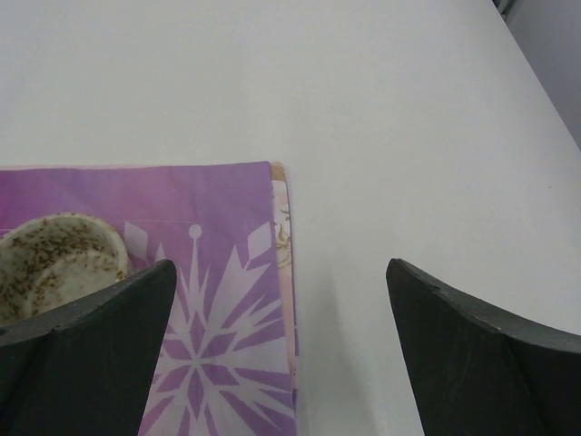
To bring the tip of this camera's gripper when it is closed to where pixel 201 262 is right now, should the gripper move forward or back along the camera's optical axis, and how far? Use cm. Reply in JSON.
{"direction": "forward", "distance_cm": 7.1}

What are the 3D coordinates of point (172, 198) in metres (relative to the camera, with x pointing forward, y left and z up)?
(0.243, 0.080, 0.015)

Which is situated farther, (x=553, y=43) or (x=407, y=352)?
(x=553, y=43)

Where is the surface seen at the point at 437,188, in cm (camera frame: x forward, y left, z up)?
(26.6, -11.0, 2.4)

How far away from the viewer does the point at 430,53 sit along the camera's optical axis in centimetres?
35.8

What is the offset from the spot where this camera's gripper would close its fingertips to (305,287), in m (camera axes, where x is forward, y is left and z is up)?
(0.069, -0.013, -0.021)

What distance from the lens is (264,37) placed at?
0.352 m

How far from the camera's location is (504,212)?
0.259 meters

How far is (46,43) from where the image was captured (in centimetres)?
32.5

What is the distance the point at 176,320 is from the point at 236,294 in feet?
0.119

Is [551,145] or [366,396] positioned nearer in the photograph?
[366,396]

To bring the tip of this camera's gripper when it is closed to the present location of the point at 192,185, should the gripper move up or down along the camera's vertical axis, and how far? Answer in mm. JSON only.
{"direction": "up", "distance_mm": 45}

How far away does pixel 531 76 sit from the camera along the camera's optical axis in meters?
0.349

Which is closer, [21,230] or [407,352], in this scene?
[407,352]

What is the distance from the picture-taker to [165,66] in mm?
318

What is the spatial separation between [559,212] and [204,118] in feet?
0.925

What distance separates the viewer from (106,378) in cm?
9.2

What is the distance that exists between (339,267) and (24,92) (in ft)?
0.957

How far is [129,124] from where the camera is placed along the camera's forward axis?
27.8cm

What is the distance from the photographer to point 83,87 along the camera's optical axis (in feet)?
0.973

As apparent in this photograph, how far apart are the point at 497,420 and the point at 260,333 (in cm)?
14.0

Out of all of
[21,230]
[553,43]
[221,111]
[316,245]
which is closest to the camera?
[21,230]

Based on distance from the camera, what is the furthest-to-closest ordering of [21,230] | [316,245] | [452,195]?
[452,195] > [316,245] > [21,230]

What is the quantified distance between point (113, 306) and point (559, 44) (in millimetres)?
480

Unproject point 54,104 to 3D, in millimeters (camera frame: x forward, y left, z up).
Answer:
(284, 191, 94)

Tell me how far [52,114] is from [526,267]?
0.368 meters

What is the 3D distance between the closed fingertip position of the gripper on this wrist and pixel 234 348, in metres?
0.073
